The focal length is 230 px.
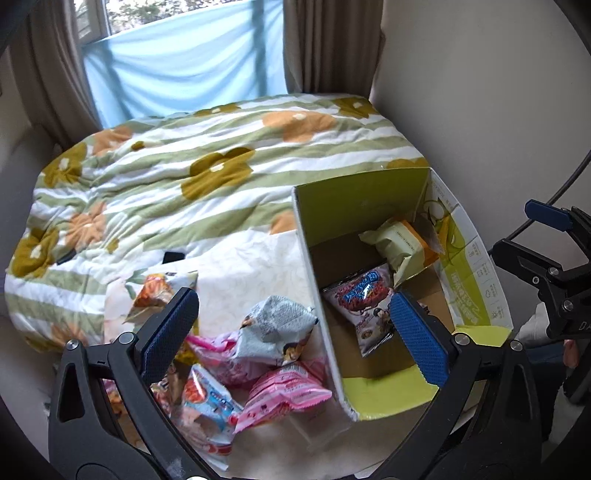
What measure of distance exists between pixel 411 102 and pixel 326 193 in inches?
42.17

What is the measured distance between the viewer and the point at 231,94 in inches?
52.00

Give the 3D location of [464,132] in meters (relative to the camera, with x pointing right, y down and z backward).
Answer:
(0.730, -0.407, -0.719)

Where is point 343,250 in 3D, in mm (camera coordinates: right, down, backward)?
(95, 45, -435)

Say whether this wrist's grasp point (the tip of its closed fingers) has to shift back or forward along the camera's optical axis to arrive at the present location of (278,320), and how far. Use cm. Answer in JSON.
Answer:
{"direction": "forward", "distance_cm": 14.3}

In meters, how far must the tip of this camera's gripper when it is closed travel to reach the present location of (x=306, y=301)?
0.271

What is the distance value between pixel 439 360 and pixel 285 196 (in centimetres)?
72.9

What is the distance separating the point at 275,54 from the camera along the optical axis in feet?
3.785

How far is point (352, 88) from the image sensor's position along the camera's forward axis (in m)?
1.318

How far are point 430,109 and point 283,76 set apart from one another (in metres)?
0.953

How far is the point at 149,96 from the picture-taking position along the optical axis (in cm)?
111.0

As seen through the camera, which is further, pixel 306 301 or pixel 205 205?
pixel 205 205

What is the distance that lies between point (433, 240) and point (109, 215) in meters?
1.093

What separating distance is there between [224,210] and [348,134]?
65.3cm

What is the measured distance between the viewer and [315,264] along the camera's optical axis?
16.47 inches

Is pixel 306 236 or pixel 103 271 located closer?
pixel 306 236

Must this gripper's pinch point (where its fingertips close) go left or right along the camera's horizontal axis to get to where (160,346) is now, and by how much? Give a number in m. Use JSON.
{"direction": "left", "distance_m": 0.054}

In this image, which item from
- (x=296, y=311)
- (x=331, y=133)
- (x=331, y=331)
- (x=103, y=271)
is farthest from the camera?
(x=331, y=133)

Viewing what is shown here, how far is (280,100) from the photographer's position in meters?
1.161

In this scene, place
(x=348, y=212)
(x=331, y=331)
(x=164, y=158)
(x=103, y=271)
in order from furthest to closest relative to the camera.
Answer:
(x=164, y=158), (x=103, y=271), (x=348, y=212), (x=331, y=331)

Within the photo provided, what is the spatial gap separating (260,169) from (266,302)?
0.629m

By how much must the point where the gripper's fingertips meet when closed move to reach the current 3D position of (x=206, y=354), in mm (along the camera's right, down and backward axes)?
(-129, 151, -145)

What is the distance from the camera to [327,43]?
1.018 metres

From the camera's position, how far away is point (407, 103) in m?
1.029

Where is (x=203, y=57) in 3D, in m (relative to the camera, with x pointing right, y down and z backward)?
(-0.579, -1.067, -1.055)

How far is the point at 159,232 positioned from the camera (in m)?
0.697

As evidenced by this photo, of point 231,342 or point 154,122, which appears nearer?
point 231,342
